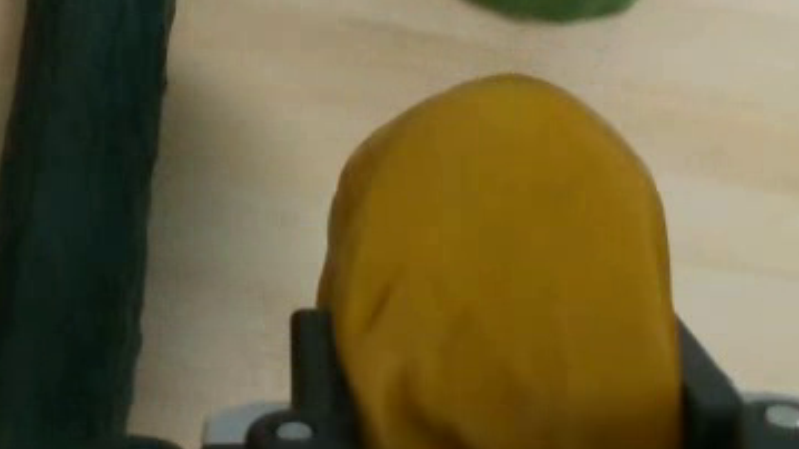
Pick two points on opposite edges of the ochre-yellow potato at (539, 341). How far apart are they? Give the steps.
Physical size ≈ 4.2 cm
Opposite edges: (357, 411), (671, 291)
Apparent size = √((671 − 357)² + (411 − 291)²) = 336 px
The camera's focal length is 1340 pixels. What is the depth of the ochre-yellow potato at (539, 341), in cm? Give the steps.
Depth = focal length × physical size ÷ apparent size = 1340 × 4.2 ÷ 336 = 16.8 cm
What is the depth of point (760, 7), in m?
0.365
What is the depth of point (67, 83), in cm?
29.9
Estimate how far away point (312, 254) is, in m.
0.334
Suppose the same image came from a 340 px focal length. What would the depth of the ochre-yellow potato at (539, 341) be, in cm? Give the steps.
Depth = focal length × physical size ÷ apparent size = 340 × 4.2 ÷ 336 = 4.2 cm
